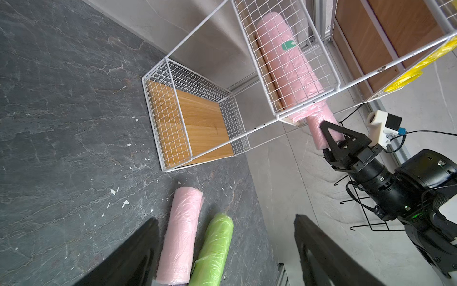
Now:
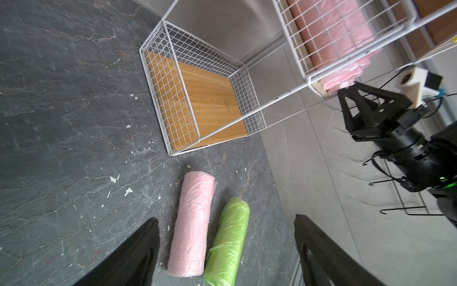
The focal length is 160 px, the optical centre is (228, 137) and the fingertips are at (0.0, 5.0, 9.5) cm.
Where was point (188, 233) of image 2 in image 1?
[177, 243]
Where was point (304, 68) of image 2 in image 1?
[274, 108]
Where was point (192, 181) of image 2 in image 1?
[182, 196]
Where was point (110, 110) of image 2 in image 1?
[114, 130]
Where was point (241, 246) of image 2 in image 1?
[224, 259]
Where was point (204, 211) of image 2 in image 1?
[192, 223]
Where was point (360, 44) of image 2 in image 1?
[310, 96]
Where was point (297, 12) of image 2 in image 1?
[270, 68]
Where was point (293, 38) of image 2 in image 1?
[267, 86]
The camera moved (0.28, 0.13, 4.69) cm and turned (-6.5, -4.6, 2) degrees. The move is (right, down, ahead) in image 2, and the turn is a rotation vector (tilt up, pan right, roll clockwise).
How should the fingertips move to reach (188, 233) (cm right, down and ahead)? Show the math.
Match in image 1: (177, 243)
Lens distortion: small
Without the rotation = (177, 243) rotated by (6.5, 4.6, -2) degrees = (197, 218)
Shift in y = 218 − 233 = -15 px
Pixels from centre = 218 − 137 = 81 px
Depth = (focal length × move down − pixels from centre × move ahead) / shift = (160 × 0.13 − 81 × 4.69) / (-15) = (20.8 − 379.89) / (-15) = -359.09 / (-15) = 23.9 cm
Right of the camera ≈ -6.0 cm
Down from the camera ≈ 13.5 cm
Offset = (right, down, depth) − fingertips = (-6.0, 13.5, 23.9) − (0.0, 5.0, 9.5) = (-6.0, 8.5, 14.4) cm
Is that point where the fingertips would close? no
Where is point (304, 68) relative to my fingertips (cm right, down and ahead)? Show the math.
Match in image 1: (274, 108)
Lens distortion: small, but non-square pixels can throw off triangulation
Depth by eye ≈ 15.9 cm
Right of the camera ≈ 7.6 cm
Down from the camera ≈ -6.4 cm
Offset = (right, down, depth) − fingertips = (7.6, -6.4, 15.9) − (0.0, 5.0, 9.5) = (7.6, -11.4, 6.4) cm
Is that point where the fingertips would close? no
